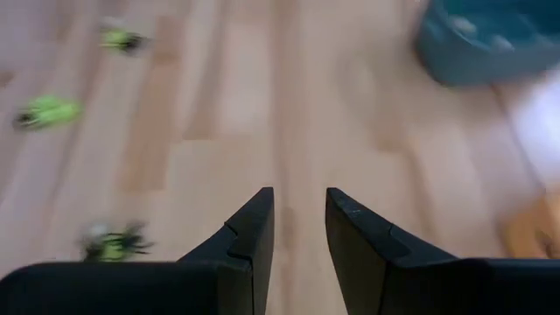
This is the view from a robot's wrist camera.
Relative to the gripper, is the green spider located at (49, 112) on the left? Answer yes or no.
yes
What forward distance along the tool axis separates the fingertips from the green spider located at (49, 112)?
168 mm
